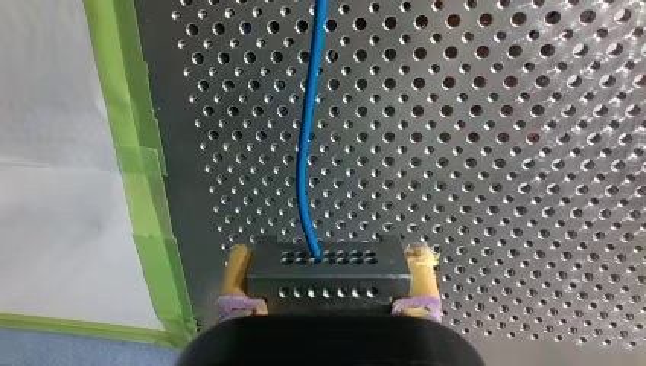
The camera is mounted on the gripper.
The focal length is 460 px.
The real-world distance between point (384, 28) and point (556, 26) is approximately 10.4 centimetres.
With point (384, 28) set to zero depth, point (404, 163) sits at 5.1 centimetres.
The actual distance between point (119, 44) and point (404, 163) is close to 22.6 centimetres.
